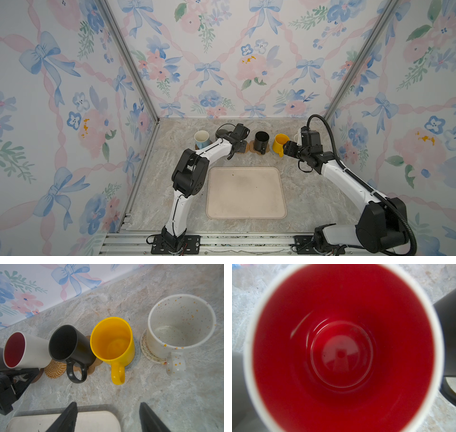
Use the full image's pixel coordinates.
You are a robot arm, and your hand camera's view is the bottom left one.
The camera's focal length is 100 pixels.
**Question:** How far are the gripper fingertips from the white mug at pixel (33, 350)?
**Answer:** 23.6 centimetres.

